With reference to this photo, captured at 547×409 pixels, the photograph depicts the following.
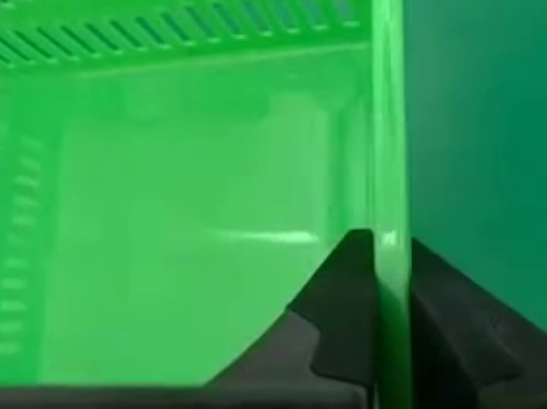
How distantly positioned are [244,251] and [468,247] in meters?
0.10

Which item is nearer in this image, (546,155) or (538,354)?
(538,354)

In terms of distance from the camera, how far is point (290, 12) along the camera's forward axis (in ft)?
0.62

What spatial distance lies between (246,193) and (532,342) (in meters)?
0.15

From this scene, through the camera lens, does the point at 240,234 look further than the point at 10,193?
No

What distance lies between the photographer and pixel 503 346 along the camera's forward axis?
65 mm

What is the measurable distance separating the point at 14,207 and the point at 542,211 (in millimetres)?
199

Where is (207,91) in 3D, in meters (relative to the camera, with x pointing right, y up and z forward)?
(-0.022, 0.039, 0.217)

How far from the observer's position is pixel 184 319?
0.671ft

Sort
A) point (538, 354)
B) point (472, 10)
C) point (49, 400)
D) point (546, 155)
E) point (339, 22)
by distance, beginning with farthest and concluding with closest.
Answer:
point (472, 10)
point (546, 155)
point (339, 22)
point (538, 354)
point (49, 400)

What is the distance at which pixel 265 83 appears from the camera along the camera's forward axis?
0.688ft

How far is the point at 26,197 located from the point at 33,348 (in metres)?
0.05

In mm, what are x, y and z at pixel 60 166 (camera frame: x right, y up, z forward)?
(-76, 14, 233)

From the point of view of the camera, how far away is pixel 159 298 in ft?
0.69

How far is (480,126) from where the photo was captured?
0.26 m

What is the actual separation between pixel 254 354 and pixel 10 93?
0.20 metres

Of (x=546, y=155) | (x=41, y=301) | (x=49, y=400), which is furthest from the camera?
(x=546, y=155)

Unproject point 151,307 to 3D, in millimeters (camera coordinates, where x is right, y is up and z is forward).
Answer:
(-39, -33, 210)

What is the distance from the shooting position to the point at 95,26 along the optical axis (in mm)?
204

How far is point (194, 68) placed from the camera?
0.22 meters

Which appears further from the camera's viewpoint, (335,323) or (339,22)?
(339,22)

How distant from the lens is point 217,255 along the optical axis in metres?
0.20
